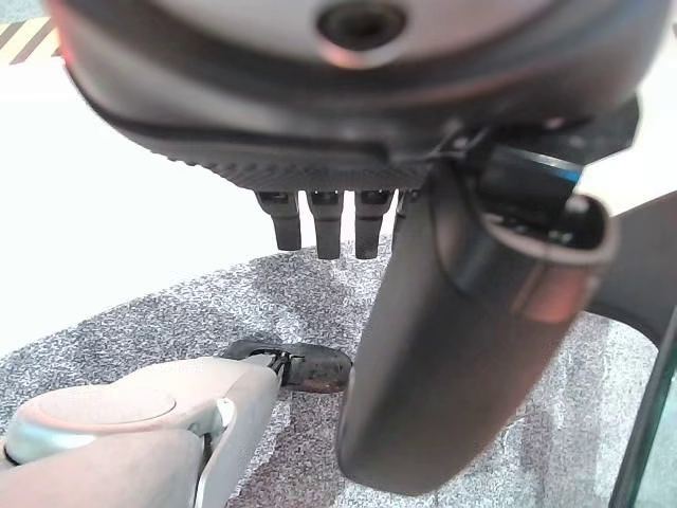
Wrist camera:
Prompt: How much more distant than the spot at pixel column 77, row 489 is the spot at pixel column 525, row 410? Use millimeters.
Response: 431

Prompt: How much more distant than the spot at pixel column 58, row 432 is the spot at pixel column 280, row 274? Use millimeters.
Response: 356

Prompt: How much more distant than the spot at pixel column 26, row 477 is the spot at pixel column 316, row 358? Use millimeters.
Response: 342

Prompt: Please give distance of the spot at pixel column 316, row 358 from the spot at pixel column 26, row 477. Use millimeters.
Response: 352

Prompt: If you measured straight from the spot at pixel column 77, row 489 to the spot at pixel column 280, row 274 with a ruler, what would you get? Use millimeters.
Response: 385

Prompt: Distance, the spot at pixel column 58, row 432 to the spot at pixel column 525, row 410? Use millimeters.
Response: 607

Prompt: I want to know how far the spot at pixel column 303, row 306 is from the camera. Use millimeters.
Response: 489

